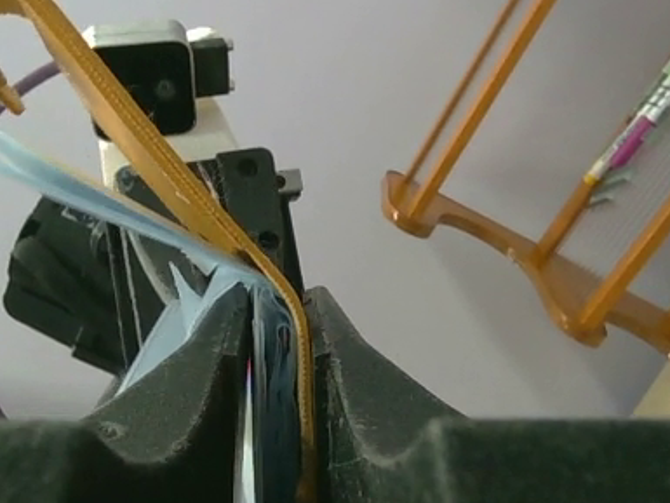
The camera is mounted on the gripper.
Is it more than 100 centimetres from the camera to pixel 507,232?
No.

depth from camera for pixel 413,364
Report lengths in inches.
27.0 inches.

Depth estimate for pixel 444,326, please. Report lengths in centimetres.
Approximately 67.6 centimetres.

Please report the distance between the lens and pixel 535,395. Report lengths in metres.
Its depth is about 0.697 metres.

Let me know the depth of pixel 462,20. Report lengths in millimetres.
I'd say 596 millimetres.

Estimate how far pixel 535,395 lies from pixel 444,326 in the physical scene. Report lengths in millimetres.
It comes to 118 millimetres.

